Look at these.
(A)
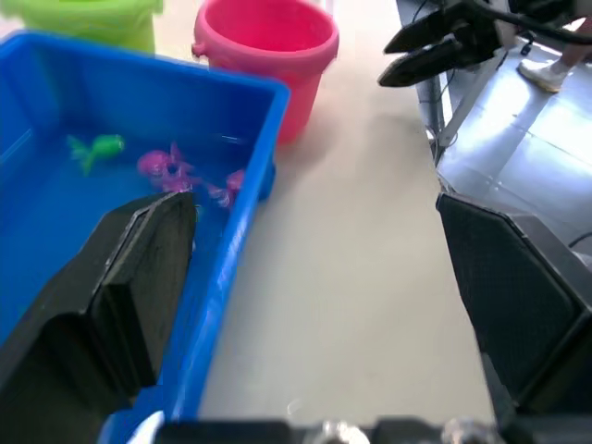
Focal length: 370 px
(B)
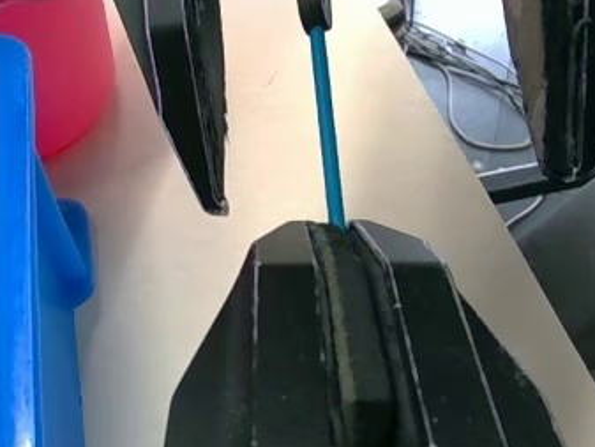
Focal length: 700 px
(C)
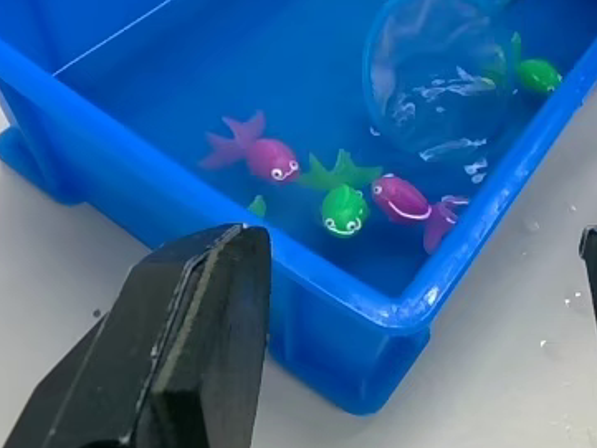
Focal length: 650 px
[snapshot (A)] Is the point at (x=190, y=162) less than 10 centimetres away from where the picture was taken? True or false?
False
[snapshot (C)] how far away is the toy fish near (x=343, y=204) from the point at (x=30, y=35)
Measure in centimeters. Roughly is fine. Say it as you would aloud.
Thirteen centimetres
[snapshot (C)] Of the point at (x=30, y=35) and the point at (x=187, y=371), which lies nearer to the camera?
The point at (x=187, y=371)
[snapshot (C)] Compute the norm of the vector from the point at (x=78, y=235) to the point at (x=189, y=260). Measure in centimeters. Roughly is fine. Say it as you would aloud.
Twenty centimetres
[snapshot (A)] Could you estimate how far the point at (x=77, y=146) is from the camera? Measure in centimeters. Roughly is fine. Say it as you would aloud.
Twenty-seven centimetres
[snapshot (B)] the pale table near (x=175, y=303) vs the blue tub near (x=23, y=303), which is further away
The pale table
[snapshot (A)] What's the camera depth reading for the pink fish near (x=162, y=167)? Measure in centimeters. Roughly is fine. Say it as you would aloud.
Twenty-six centimetres
